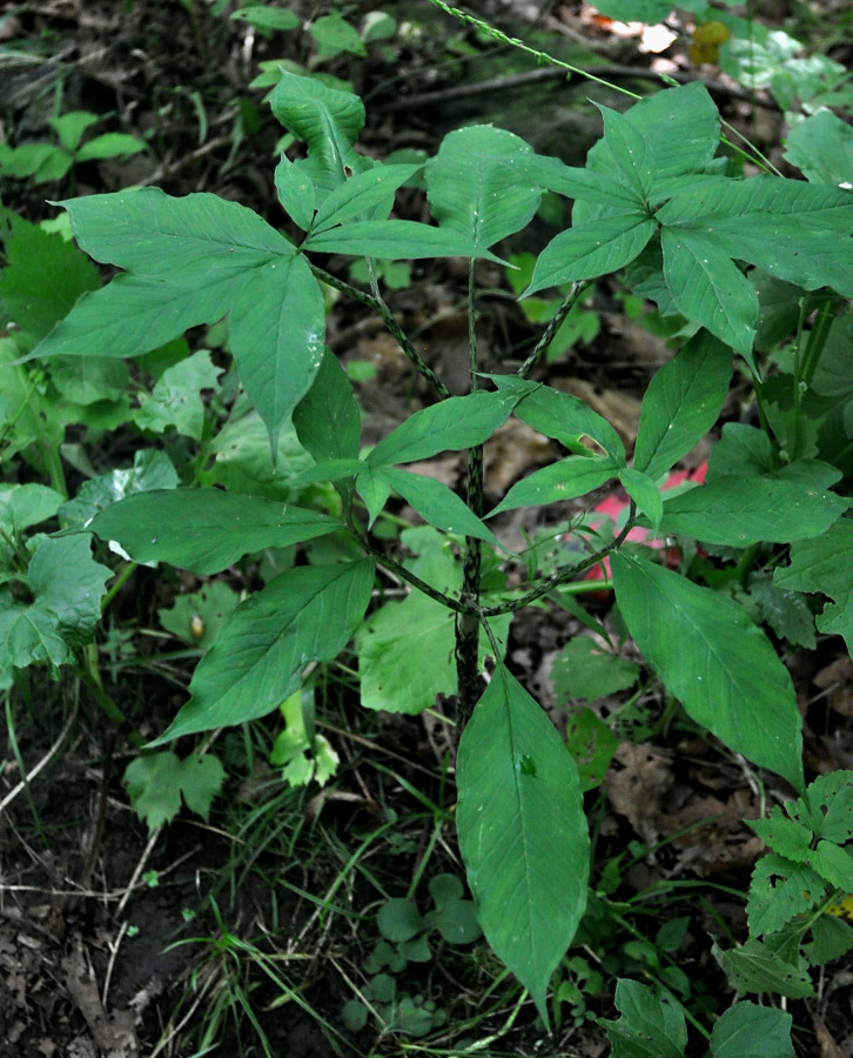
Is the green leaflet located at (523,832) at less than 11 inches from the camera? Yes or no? No.
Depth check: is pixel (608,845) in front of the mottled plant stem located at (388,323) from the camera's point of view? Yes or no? No.
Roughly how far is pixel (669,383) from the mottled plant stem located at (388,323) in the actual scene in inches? 4.4 inches.
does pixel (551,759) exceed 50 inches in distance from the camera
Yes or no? No.
